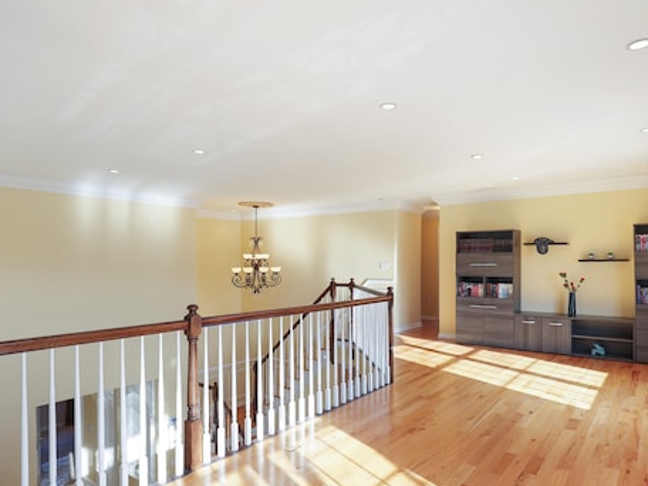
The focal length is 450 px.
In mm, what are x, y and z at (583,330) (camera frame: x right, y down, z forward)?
(3694, 1242, 6069)

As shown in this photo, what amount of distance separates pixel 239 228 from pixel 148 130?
6192 mm

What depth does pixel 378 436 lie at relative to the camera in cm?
331

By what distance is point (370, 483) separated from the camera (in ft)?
8.52

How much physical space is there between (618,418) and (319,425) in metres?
2.53

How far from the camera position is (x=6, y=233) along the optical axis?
5.94 meters

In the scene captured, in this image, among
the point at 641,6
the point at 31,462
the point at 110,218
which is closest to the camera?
the point at 641,6

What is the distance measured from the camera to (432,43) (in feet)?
7.85

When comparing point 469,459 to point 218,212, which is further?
point 218,212

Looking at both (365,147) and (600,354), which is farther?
(600,354)

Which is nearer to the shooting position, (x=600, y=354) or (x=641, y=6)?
(x=641, y=6)

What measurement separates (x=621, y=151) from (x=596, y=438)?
293 centimetres

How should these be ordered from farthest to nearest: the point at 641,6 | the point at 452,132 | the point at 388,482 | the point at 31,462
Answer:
the point at 31,462, the point at 452,132, the point at 388,482, the point at 641,6

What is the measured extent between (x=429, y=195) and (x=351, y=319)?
3.79 metres

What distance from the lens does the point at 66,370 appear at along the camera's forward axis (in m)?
6.13

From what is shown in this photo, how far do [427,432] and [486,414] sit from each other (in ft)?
2.39

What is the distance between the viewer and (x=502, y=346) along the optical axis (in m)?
6.52

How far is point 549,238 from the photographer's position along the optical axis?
6.51 meters

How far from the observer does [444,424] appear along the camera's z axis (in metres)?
3.54

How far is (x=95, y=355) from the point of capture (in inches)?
254

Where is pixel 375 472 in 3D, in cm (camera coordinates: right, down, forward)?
(33, 145, 274)

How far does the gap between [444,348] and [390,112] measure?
433 cm

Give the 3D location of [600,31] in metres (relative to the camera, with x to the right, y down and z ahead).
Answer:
(1.41, -1.07, 2.24)
